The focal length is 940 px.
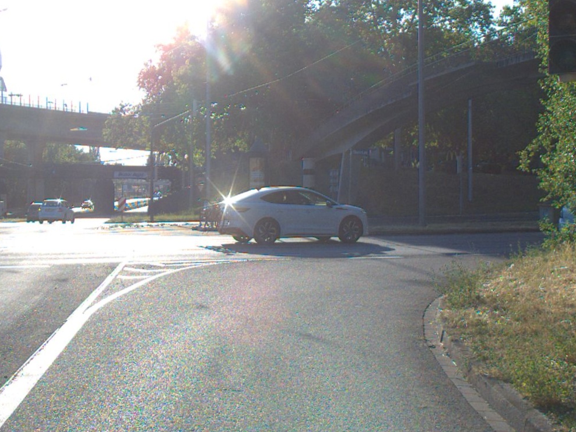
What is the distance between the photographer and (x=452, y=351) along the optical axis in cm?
955

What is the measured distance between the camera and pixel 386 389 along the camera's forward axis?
7.62 m

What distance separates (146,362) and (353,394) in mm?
2078

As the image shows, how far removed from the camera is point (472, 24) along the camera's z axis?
2962 inches

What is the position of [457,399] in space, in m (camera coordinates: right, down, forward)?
(1.29, 1.34, 7.36)

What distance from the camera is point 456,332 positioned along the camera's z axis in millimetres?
10039

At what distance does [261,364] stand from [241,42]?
233 feet

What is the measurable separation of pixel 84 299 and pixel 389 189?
207 feet

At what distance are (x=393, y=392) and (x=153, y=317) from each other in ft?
15.3

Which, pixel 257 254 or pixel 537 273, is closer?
pixel 537 273

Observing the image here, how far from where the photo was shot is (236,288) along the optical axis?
15.1 m

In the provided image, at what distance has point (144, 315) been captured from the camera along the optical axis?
11.7 m

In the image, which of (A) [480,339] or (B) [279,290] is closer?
(A) [480,339]

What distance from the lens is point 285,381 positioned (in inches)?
304

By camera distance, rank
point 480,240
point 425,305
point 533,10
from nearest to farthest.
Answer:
1. point 533,10
2. point 425,305
3. point 480,240

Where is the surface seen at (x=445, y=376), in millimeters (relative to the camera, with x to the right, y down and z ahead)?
(1340, 1308, 8186)

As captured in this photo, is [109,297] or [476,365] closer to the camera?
[476,365]

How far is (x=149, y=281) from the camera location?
1601cm

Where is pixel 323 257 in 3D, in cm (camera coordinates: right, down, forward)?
(82, 94, 2215)

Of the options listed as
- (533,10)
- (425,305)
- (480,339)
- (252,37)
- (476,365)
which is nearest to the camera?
(476,365)

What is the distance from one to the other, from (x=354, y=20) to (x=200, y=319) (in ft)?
209

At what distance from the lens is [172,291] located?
14.7 meters

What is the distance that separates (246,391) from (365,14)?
227 ft
